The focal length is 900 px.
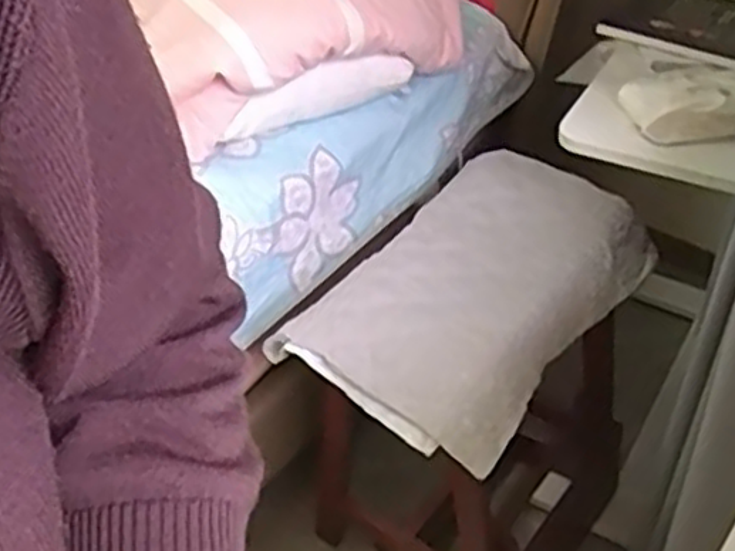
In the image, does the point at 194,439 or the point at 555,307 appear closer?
the point at 194,439

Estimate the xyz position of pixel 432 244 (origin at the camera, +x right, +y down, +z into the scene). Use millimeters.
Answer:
(79, -37, 1096)

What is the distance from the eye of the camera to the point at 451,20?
129.1 centimetres

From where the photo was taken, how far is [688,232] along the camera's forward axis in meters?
1.774

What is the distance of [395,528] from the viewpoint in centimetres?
129.2

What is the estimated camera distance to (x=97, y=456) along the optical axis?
290 millimetres

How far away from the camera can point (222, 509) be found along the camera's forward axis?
297 mm

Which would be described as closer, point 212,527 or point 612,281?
point 212,527

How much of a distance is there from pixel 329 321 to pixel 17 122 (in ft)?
2.732

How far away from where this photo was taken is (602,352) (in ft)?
4.437

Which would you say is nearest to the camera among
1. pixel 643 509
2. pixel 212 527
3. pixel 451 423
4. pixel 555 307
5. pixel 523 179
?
pixel 212 527

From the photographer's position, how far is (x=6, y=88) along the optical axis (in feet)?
0.620

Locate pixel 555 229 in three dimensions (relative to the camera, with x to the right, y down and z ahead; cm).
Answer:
(23.4, -5.8, 112.6)

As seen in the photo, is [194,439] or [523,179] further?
[523,179]

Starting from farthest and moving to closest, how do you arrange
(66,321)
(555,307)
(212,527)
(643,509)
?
(643,509) → (555,307) → (212,527) → (66,321)

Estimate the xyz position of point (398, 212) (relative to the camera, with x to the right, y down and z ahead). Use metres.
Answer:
(0.046, -0.093, 1.321)

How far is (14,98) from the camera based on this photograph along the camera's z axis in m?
0.190

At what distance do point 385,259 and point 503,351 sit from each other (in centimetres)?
19.4

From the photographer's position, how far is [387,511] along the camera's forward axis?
1297 millimetres

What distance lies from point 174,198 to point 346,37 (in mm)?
879

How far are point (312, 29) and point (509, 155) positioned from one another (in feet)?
1.033

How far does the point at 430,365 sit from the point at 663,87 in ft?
1.289

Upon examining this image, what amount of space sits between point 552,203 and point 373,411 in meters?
0.384
